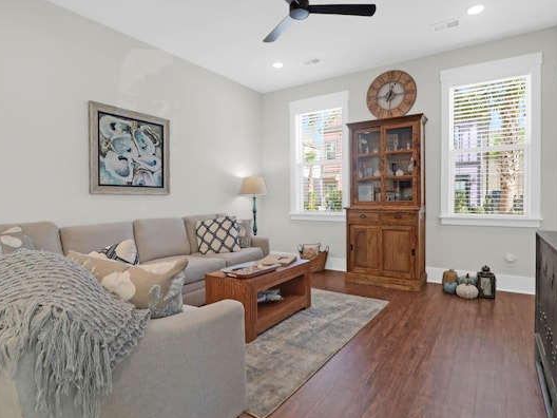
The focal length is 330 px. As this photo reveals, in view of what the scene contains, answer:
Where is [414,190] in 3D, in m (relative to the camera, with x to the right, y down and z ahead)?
(1.60, -0.22, 3.85)

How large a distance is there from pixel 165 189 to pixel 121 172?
21.9 inches

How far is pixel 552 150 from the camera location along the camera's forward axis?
11.0 ft

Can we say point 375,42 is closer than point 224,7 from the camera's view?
No

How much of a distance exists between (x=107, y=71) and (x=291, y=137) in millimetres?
2643

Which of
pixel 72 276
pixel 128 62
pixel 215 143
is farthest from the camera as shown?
pixel 215 143

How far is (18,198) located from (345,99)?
3.88 m

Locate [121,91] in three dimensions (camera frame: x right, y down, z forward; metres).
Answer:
(-1.66, -1.25, 3.58)

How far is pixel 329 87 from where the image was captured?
4.81m

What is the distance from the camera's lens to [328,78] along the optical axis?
4.81 m

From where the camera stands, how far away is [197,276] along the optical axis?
3.25m

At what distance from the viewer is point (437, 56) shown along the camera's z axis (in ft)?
13.0

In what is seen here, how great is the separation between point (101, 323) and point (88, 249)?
2273 mm

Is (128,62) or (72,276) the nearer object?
(72,276)

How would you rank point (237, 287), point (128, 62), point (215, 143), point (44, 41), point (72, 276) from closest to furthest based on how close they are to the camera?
point (72, 276) → point (237, 287) → point (44, 41) → point (128, 62) → point (215, 143)

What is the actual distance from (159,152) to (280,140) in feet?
6.69

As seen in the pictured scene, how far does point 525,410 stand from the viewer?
1.64m

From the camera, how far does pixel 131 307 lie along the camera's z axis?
124cm

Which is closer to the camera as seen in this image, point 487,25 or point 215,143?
point 487,25

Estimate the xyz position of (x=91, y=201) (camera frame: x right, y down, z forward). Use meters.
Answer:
(-1.85, -0.08, 3.37)

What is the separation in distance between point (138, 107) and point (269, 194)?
2414 mm

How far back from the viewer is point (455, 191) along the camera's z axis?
3.95m

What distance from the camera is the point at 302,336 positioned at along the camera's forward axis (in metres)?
2.56
